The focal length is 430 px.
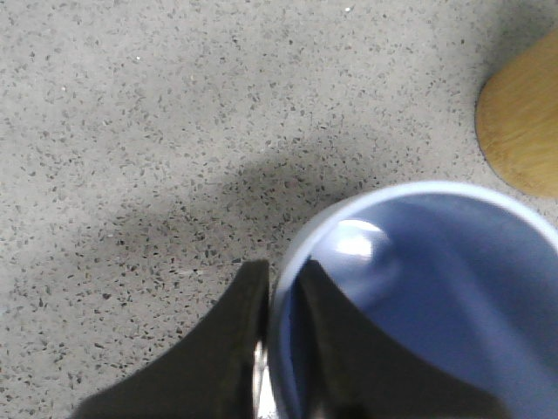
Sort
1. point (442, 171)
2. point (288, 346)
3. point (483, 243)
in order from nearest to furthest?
point (288, 346) → point (483, 243) → point (442, 171)

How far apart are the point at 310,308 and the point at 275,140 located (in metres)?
0.14

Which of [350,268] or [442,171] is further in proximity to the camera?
[442,171]

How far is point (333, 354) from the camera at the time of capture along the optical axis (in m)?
0.07

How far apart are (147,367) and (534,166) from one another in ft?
0.65

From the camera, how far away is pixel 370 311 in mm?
183

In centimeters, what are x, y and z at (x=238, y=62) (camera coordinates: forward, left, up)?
(22.3, 2.2, 6.7)

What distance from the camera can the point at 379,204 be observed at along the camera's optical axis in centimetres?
16.5

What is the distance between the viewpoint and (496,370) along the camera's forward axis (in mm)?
133

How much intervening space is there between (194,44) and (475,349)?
0.608ft

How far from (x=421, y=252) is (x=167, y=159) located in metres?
0.12

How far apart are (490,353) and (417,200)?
5.3cm

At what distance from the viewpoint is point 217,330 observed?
8.2 cm

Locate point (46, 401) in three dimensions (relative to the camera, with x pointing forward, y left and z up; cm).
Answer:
(18.7, 10.1, -9.2)

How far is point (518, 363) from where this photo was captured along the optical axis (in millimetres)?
127

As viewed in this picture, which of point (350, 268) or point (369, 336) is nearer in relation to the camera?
point (369, 336)

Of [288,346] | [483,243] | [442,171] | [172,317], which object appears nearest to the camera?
[288,346]

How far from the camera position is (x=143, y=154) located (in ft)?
0.69

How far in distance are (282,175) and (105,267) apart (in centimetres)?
9.4

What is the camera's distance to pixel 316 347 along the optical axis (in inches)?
3.17

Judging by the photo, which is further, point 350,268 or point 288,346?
point 350,268

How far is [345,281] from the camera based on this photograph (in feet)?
0.61

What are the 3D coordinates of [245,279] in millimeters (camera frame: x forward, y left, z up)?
(106, 9, -22)
